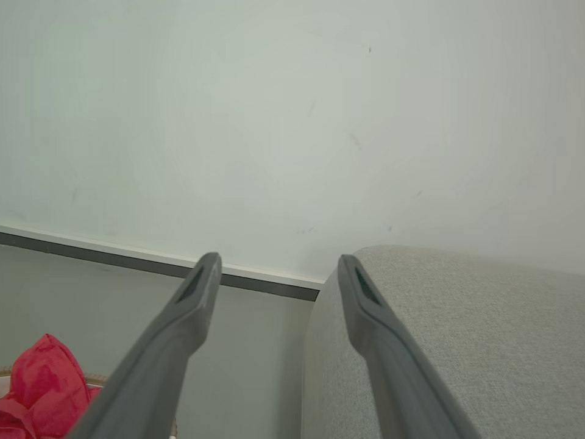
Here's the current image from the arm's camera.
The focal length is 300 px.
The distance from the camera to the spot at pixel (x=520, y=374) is 24.7 cm.
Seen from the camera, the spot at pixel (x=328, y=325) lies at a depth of 38.9 cm.
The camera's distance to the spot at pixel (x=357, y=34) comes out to 53.9 cm.
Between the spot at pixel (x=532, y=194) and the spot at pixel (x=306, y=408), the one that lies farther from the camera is the spot at pixel (x=532, y=194).
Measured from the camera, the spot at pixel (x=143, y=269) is 78.6 cm away.
